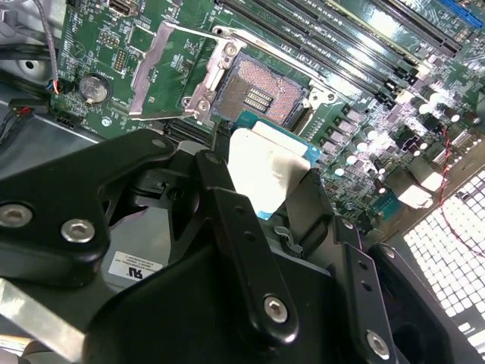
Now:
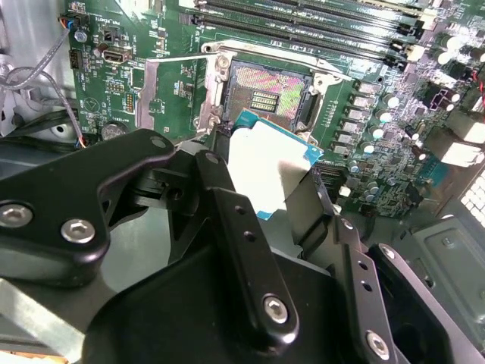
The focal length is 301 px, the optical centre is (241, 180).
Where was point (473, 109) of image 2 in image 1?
[434, 160]
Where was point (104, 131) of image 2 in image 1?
[84, 82]
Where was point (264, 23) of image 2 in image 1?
[280, 25]
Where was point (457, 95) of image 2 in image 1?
[425, 144]
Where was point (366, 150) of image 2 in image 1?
[336, 172]
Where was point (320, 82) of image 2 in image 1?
[315, 97]
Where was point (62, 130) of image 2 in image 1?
[32, 66]
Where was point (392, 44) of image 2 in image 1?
[386, 82]
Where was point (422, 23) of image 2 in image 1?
[416, 72]
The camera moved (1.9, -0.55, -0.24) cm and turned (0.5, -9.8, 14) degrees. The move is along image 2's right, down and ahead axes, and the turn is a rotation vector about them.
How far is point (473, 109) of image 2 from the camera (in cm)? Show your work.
In image 1: (434, 160)
Lens distortion: small
Without the rotation = (434, 160) rotated by (-0.5, 9.8, -14) degrees = (503, 101)
Shift in x = 503 - 473 = 30 px
Pixels from centre = 503 - 241 = 262 px
Depth = (focal length * move right - pixels from centre * move ahead) / shift = (301 * 1.9 - 262 * (-0.24)) / 30 = (571.9 - (-62.88)) / 30 = 634.78 / 30 = 21.2 cm
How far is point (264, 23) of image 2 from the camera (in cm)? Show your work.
In image 1: (280, 25)
Lens distortion: small
Without the rotation = (280, 25) rotated by (-0.5, 9.8, -14) degrees = (293, 13)
Shift in x = 293 - 264 = 29 px
Pixels from centre = 293 - 241 = 52 px
Depth = (focal length * move right - pixels from centre * move ahead) / shift = (301 * 1.9 - 52 * (-0.24)) / 29 = (571.9 - (-12.48)) / 29 = 584.38 / 29 = 20.2 cm
